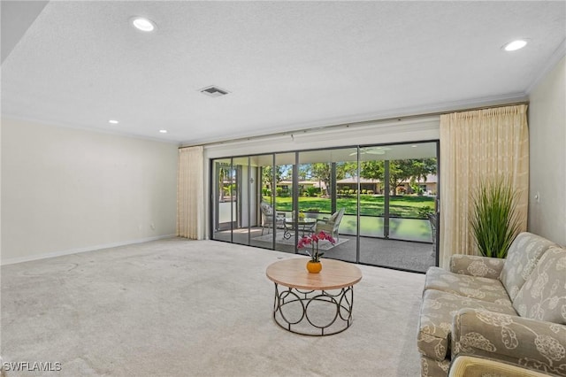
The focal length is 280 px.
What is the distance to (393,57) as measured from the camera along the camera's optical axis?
8.44ft

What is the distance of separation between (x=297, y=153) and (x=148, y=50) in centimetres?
351

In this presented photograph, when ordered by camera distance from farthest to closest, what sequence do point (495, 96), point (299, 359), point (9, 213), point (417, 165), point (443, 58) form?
point (417, 165)
point (9, 213)
point (495, 96)
point (443, 58)
point (299, 359)

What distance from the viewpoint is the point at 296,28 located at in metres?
2.10

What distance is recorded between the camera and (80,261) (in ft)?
15.8

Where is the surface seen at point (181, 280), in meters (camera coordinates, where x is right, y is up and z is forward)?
(-1.42, -1.28, 3.91)

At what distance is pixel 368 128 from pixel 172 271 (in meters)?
3.90

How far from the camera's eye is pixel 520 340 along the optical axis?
4.50 ft

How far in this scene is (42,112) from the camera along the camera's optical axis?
14.8 ft

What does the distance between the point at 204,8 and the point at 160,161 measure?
5.68 m

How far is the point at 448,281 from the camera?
2.49 meters

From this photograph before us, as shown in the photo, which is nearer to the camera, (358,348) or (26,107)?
(358,348)

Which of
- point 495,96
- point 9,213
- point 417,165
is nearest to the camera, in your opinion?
point 495,96

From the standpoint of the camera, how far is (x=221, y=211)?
706cm

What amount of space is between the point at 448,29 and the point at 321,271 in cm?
230

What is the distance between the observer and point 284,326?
2590mm

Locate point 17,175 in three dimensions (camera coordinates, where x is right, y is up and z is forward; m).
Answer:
(-4.51, 0.22, 4.73)

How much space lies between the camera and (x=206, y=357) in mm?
2109

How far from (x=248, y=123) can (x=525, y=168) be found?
412cm

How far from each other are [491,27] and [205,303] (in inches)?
142

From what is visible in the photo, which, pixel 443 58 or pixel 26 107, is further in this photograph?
pixel 26 107

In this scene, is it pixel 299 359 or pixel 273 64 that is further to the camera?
pixel 273 64

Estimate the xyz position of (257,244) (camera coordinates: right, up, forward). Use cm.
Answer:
(-57, -128, 632)
